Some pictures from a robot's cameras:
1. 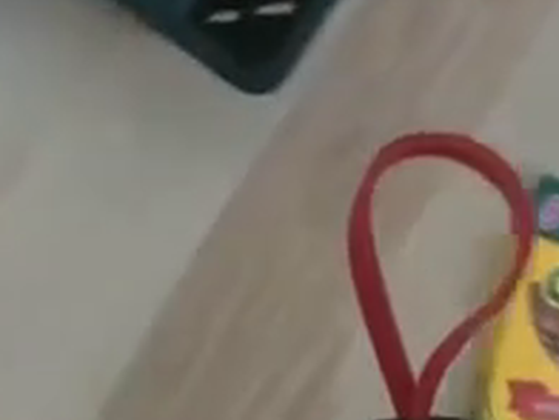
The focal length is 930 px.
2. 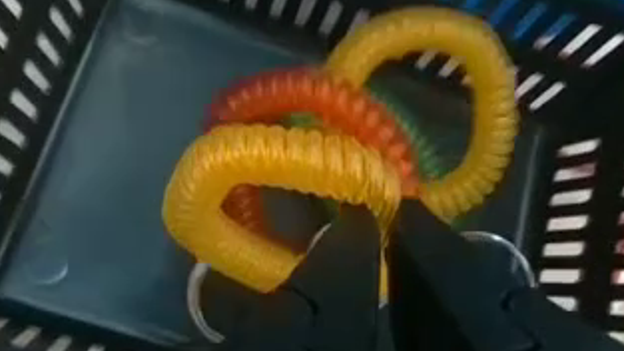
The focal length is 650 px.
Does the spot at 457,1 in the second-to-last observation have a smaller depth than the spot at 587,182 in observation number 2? no
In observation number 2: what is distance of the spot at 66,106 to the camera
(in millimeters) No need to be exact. 158
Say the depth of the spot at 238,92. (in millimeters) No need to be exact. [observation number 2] 142
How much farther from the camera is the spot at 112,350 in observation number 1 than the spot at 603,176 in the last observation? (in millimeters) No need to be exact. 63
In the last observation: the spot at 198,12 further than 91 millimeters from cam yes
